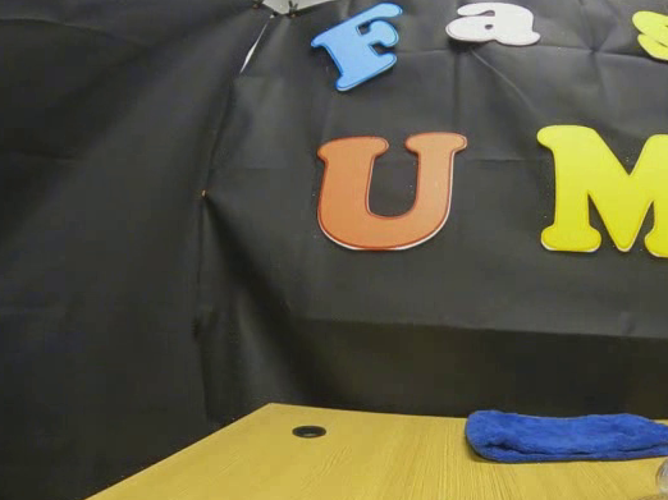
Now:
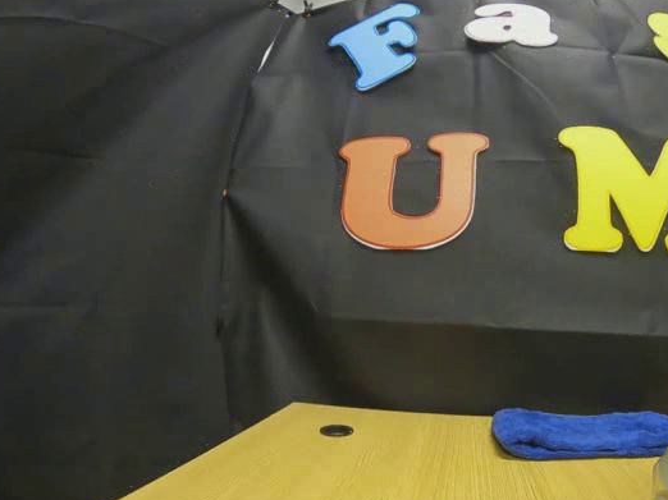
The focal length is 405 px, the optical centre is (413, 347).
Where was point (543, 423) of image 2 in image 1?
[517, 426]
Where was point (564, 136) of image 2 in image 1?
[543, 135]
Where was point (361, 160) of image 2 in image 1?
[339, 160]
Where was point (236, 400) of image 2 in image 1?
[212, 401]
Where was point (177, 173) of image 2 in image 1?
[157, 174]
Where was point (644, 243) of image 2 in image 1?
[623, 243]
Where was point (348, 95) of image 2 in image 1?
[328, 95]
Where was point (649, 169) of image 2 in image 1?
[629, 168]
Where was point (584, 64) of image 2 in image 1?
[565, 63]
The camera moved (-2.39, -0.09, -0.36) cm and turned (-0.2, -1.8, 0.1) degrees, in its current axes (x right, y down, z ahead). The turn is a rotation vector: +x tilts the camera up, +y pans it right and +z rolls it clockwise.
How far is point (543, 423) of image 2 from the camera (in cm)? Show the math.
Match in image 1: (517, 426)
Lens distortion: too large to triangulate
Depth by eye ≈ 60.8 cm
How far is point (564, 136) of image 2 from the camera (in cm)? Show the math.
Match in image 1: (543, 135)
Lens distortion: too large to triangulate
Depth by eye ≈ 67.8 cm
